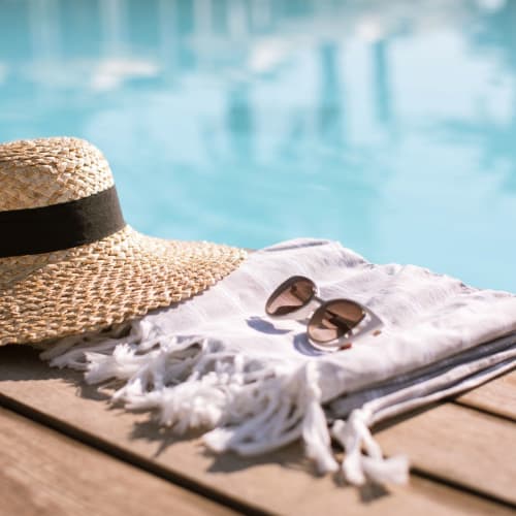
So how far away from us is the sunglasses in this picture?
a) 1.5 meters
b) 2.6 meters
a
For real, which is bigger: the sunglasses lens at <334, 320> or the sunglasses?
a) the sunglasses lens
b) the sunglasses
b
